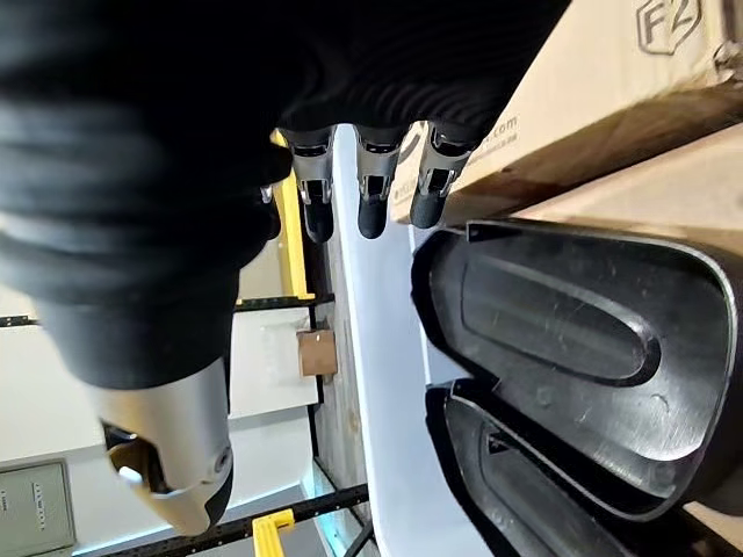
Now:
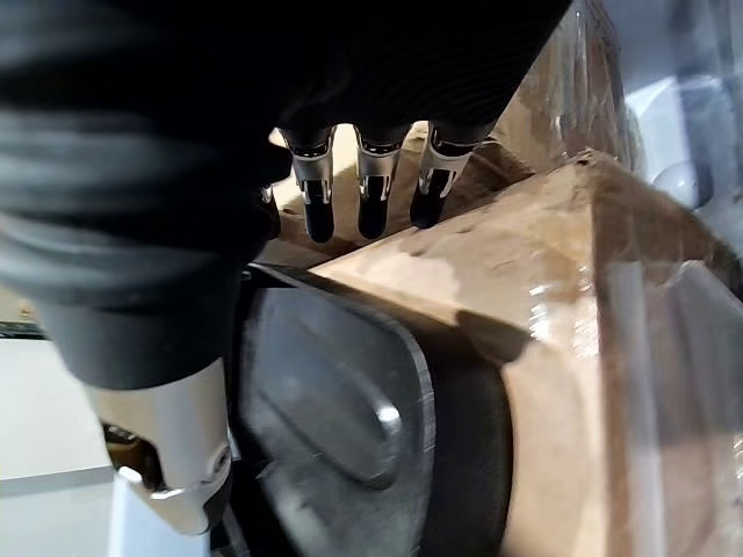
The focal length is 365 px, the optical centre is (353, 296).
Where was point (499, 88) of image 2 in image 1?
on the gripper
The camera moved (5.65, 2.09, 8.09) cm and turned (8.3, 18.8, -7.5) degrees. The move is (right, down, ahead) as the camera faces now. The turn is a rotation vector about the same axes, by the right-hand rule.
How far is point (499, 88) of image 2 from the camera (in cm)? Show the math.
Match in image 1: it moves with the camera, so can't triangulate
Depth: about 7.4 cm
